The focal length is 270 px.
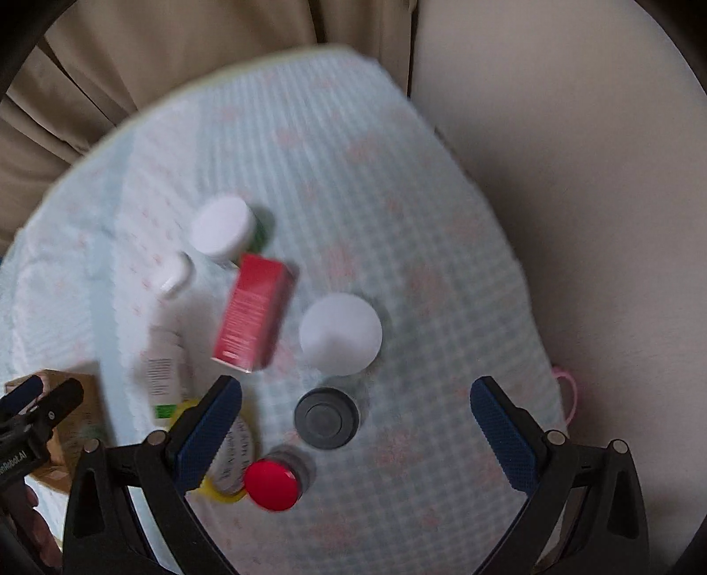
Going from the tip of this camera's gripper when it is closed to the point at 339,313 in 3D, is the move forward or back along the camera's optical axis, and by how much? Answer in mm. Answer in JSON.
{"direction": "forward", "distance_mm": 111}

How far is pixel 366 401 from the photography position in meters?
0.235

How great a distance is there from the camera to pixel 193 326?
0.855 feet

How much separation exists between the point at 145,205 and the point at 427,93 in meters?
0.634

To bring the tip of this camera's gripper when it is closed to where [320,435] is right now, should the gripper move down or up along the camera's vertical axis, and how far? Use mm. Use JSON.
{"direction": "down", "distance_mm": 69}

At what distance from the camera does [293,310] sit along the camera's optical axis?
26.0 cm

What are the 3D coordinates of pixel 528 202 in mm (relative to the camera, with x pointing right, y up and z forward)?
(283, 159, 348)

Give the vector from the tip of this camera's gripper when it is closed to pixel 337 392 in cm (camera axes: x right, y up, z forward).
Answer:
(-1.3, -3.5, 7.7)

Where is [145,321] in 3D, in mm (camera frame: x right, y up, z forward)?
(-257, -24, 263)

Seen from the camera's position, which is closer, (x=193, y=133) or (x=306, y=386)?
(x=306, y=386)

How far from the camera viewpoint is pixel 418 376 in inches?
9.39

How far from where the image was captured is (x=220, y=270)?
0.901 ft

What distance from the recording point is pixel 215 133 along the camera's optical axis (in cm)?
32.8

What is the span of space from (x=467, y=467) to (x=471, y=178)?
0.510 metres

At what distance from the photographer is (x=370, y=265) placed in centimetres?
26.7

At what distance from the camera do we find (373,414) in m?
0.232

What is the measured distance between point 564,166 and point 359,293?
1.083ft

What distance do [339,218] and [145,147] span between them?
1.412 ft

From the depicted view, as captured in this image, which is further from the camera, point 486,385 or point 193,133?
point 193,133

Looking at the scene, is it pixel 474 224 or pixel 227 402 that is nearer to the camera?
pixel 227 402

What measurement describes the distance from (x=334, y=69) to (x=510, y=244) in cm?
46.2

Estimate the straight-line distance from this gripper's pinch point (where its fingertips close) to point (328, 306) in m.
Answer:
0.119

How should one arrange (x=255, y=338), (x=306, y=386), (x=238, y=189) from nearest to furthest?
(x=255, y=338) < (x=306, y=386) < (x=238, y=189)

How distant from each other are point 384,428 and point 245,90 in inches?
22.19

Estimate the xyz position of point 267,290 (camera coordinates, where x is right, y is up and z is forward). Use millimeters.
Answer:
(-75, 10, 229)

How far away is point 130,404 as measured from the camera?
23.5 centimetres

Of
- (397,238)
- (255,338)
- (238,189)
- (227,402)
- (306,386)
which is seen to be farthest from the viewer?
(238,189)
